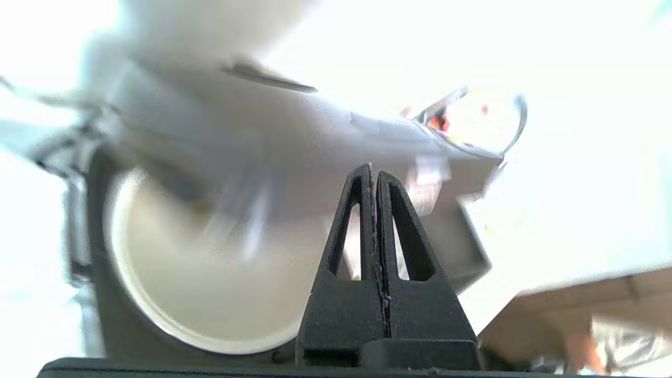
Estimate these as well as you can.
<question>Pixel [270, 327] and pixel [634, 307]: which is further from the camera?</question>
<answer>pixel [634, 307]</answer>
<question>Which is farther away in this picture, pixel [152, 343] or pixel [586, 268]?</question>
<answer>pixel [586, 268]</answer>
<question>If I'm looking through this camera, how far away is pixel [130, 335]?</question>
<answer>about 25.9 cm</answer>
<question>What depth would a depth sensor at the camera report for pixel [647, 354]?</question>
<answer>about 87.7 cm</answer>
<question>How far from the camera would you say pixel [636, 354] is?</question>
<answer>about 88.9 cm</answer>
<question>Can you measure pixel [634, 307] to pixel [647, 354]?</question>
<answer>about 15.1 cm</answer>
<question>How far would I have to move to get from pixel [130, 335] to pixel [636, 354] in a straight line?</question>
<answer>about 117.8 cm</answer>
